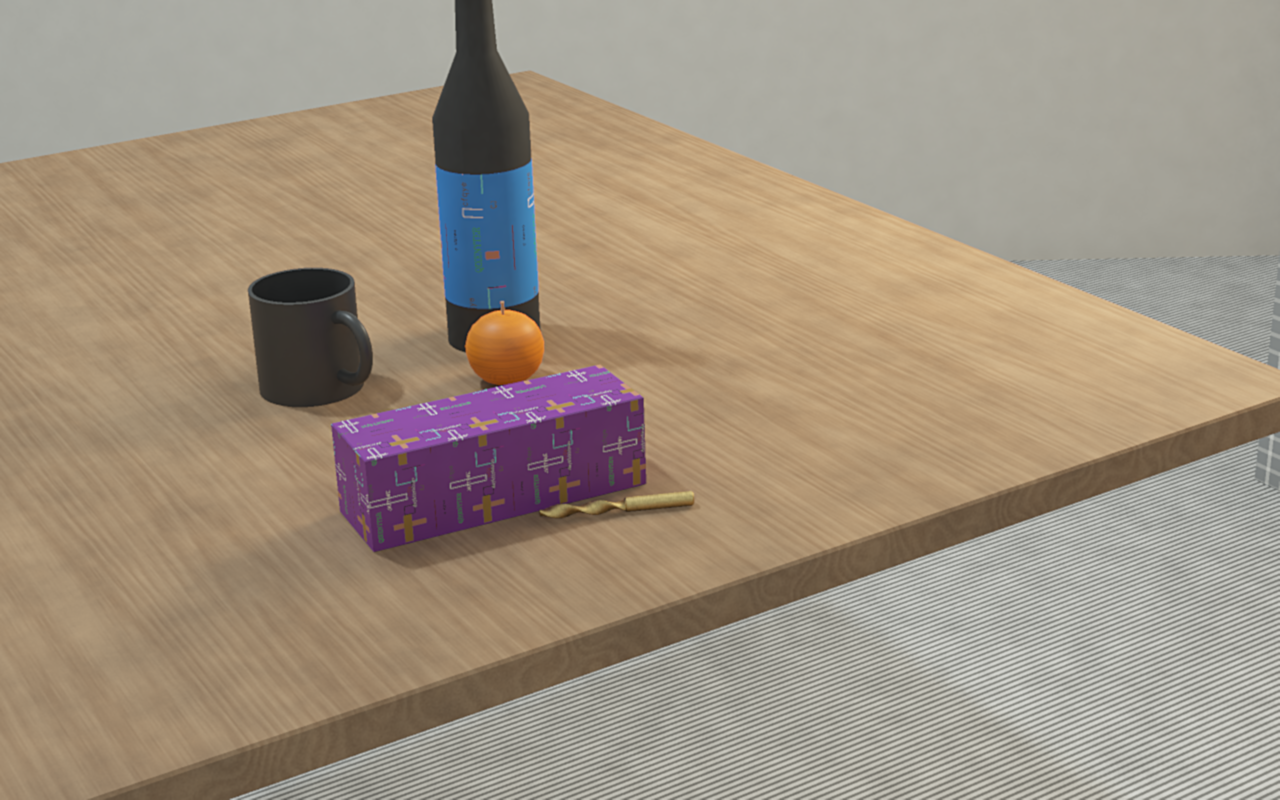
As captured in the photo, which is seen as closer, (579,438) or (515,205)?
(579,438)

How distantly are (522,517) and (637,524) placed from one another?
0.078m

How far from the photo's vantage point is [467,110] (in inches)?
57.96

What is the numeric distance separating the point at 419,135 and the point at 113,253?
1.470 ft

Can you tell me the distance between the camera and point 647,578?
3.944 feet

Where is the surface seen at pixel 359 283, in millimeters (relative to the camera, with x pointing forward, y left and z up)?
(1708, 248, 103)

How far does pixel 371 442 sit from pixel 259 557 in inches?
4.07

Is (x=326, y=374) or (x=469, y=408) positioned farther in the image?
(x=326, y=374)

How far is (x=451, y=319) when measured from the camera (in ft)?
5.093

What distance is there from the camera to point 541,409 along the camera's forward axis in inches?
50.47

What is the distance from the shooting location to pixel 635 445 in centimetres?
130.7

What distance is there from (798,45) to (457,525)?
3.188 meters

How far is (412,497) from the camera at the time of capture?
1242mm

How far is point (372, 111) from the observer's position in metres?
2.241

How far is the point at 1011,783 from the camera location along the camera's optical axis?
8.528 feet

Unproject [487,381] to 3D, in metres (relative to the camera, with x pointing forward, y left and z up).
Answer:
(1.480, 0.117, 0.014)
